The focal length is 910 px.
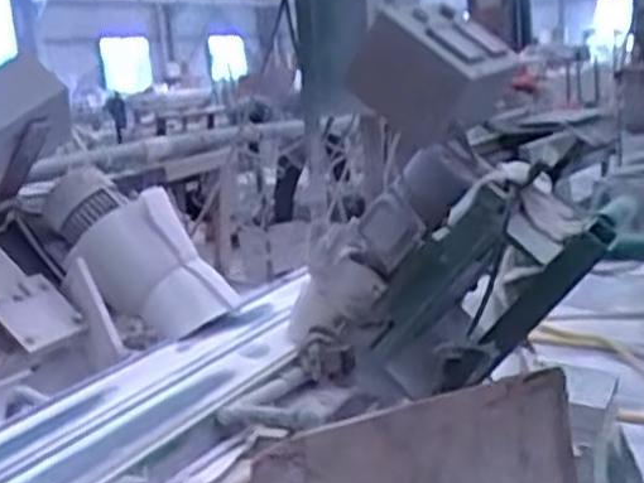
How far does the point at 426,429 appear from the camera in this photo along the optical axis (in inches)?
54.09

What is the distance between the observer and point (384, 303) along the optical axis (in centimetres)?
144.7

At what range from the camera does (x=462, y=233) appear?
137.9 centimetres

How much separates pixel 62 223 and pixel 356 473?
93.8 cm

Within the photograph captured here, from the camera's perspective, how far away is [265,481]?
130.7 centimetres

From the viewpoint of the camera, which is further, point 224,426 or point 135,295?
point 135,295

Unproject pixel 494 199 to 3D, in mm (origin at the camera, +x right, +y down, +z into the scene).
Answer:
(246, -59, 1291)

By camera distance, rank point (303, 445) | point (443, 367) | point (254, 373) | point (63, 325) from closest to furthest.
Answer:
point (303, 445) < point (443, 367) < point (254, 373) < point (63, 325)

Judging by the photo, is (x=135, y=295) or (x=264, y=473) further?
(x=135, y=295)

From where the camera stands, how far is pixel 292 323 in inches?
69.99

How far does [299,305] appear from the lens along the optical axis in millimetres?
1808

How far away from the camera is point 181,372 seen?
5.649 feet

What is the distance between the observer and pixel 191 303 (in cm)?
186.4

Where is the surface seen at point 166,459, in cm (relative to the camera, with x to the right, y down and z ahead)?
(-22.3, 31.3, 129.4)

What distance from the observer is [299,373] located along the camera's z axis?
159.6cm

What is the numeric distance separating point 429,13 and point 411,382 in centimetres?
58.8

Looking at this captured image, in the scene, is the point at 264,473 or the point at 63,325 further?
the point at 63,325

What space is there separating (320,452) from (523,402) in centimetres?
33.0

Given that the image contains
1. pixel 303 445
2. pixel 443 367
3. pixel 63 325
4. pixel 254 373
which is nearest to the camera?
pixel 303 445

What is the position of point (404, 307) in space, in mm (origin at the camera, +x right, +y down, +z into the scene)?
(129, 103, 1414)

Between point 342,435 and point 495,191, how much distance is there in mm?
422

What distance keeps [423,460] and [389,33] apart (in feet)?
2.133

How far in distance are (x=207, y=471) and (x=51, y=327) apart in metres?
0.607
